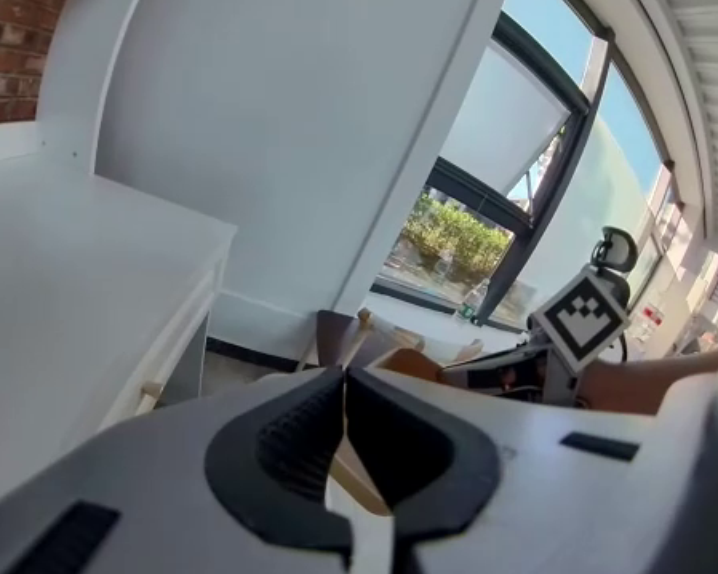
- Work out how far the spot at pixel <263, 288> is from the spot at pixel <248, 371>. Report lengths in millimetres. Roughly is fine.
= 416
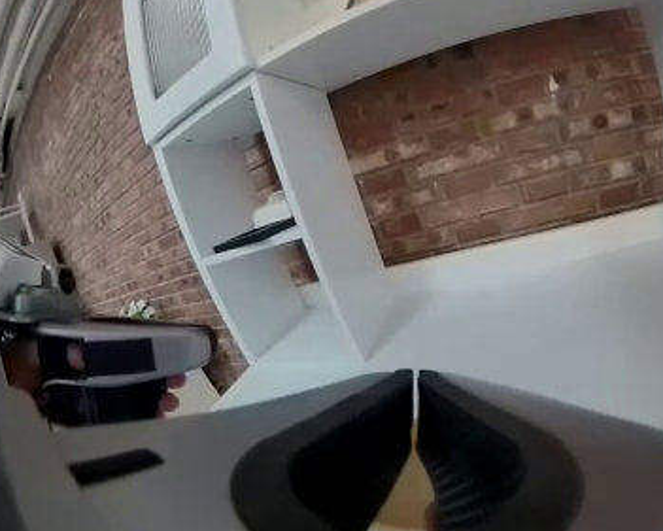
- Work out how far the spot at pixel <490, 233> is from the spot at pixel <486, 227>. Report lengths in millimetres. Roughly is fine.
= 18
